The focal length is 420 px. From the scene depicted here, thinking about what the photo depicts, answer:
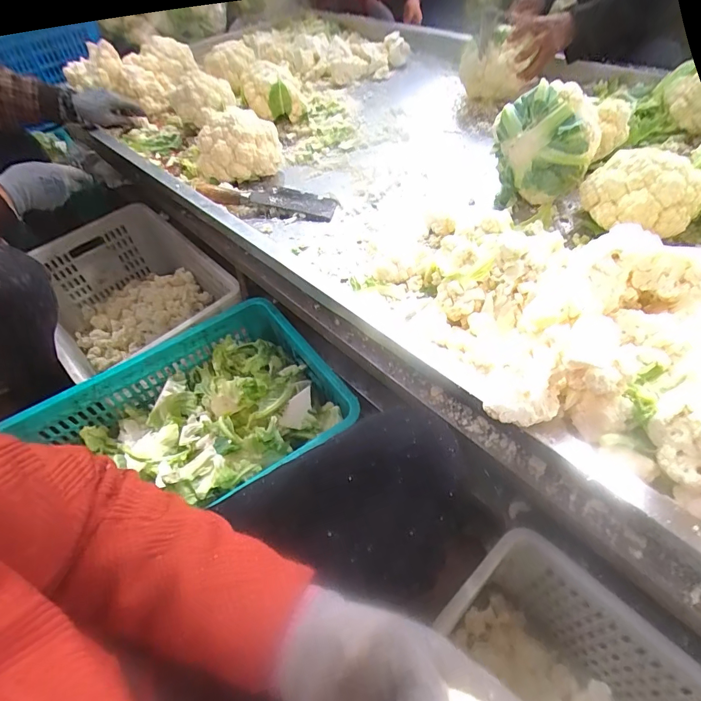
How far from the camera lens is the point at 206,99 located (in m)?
1.037

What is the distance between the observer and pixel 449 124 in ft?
3.453

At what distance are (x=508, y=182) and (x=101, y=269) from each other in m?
1.048

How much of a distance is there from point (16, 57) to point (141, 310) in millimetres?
1135

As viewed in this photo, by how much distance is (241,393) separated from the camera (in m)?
0.679

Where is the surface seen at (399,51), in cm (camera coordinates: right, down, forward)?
(15.7, -96.5, 134.8)

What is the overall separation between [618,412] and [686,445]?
61mm

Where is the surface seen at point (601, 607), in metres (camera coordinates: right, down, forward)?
(0.300, 0.307, 0.500)

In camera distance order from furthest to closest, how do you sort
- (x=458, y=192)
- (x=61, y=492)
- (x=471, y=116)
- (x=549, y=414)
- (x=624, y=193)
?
1. (x=471, y=116)
2. (x=458, y=192)
3. (x=624, y=193)
4. (x=549, y=414)
5. (x=61, y=492)

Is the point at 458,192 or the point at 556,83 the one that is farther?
the point at 458,192

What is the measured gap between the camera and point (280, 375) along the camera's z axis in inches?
30.73

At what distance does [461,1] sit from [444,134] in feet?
4.371

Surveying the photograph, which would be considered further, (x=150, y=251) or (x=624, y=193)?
(x=150, y=251)

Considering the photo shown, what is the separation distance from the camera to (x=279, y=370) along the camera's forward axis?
31.41 inches

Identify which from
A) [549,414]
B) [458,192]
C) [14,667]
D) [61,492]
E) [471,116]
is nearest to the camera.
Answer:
[14,667]

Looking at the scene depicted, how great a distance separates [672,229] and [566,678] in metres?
0.701

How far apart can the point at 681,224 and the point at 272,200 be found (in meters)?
0.711

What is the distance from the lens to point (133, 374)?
2.516 ft

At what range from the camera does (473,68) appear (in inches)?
40.16

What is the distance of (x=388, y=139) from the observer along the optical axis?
1.053m

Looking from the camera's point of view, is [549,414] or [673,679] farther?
[673,679]

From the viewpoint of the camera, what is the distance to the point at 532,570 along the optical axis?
576 mm

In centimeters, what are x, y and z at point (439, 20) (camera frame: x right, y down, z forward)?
(38.7, -143.4, 181.6)
